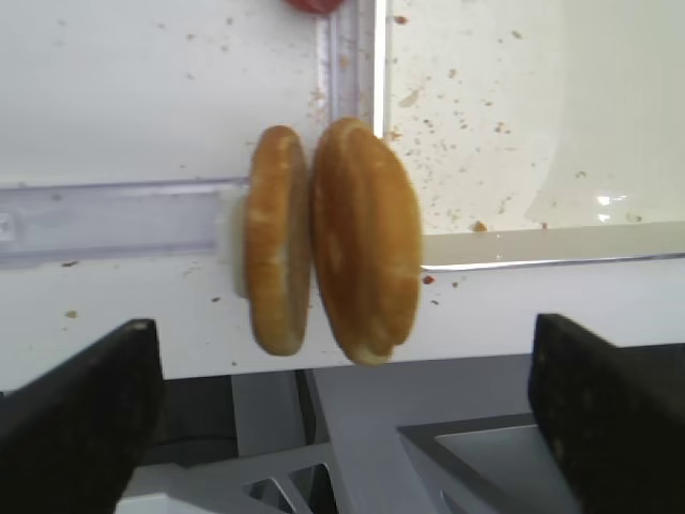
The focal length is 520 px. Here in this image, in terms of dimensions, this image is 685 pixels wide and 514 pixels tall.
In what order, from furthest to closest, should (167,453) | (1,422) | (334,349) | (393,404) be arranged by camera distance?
(167,453), (393,404), (334,349), (1,422)

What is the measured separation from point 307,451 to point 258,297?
32.3 cm

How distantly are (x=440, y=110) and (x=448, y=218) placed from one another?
5.2cm

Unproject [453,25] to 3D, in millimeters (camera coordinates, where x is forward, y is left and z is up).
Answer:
(232, -48, 91)

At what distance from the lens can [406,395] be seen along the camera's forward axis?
0.527 meters

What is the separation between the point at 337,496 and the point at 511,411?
19.5 centimetres

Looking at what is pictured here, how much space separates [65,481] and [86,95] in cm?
18.4

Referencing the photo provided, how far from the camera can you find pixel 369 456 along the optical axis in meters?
0.485

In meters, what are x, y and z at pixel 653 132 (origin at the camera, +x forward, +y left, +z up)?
(0.254, -0.149, 0.048)

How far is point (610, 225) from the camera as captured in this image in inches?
10.45

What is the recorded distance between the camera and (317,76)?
23.3 cm

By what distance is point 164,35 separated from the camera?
0.222m

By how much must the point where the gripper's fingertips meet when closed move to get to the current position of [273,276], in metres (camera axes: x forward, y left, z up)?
(0.040, 0.023, 0.014)

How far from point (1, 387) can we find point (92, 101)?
147 millimetres

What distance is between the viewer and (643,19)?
23.9cm

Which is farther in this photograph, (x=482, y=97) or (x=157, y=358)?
(x=482, y=97)

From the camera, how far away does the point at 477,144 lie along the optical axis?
0.810 feet

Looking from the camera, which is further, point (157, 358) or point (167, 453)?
point (167, 453)

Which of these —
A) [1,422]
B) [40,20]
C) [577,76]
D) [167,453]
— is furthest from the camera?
[167,453]

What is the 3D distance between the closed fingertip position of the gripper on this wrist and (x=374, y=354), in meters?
0.059

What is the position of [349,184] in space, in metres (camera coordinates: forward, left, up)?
(0.175, -0.002, 0.016)

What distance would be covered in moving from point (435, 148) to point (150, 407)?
0.174 m

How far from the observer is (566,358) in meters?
0.103

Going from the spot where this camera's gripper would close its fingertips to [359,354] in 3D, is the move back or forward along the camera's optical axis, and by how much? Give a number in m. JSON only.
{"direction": "forward", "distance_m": 0.062}

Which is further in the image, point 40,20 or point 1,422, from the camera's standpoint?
point 40,20

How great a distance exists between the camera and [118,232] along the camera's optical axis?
0.794ft

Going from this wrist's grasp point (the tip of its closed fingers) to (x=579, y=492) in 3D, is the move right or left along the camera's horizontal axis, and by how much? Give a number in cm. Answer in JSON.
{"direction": "right", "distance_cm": 4.4}
